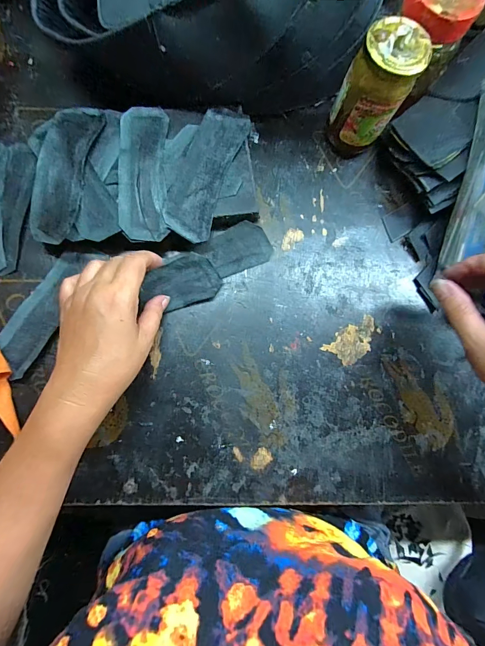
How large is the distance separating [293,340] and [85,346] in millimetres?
200

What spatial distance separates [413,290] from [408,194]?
0.11 meters

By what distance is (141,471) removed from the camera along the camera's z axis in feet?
1.04

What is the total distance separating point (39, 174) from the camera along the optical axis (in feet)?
1.07

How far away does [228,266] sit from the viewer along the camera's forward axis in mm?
353

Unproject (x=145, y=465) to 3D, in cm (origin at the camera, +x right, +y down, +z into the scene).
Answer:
(-9.4, 13.9, 31.7)

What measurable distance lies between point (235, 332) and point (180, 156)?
0.19 m

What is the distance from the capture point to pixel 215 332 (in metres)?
0.34

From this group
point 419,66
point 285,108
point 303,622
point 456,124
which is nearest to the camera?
point 303,622

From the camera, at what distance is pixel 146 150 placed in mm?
338

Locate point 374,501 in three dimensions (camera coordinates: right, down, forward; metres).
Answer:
(0.132, 0.178, 0.326)

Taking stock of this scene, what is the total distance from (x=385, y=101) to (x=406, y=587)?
0.39 meters

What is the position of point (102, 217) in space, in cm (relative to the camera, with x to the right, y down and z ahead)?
(-13.9, -10.5, 32.6)

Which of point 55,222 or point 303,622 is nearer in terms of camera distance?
point 303,622

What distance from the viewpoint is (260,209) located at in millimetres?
368

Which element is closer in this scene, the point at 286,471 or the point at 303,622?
the point at 303,622

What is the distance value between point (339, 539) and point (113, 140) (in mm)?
445

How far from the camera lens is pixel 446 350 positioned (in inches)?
14.12

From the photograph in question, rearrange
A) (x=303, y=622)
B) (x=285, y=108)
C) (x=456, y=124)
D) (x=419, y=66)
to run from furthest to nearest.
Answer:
1. (x=285, y=108)
2. (x=456, y=124)
3. (x=419, y=66)
4. (x=303, y=622)

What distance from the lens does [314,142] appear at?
1.270 feet

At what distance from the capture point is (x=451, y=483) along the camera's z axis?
0.34 m

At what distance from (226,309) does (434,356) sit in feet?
0.76

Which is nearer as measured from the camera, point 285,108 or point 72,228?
point 72,228
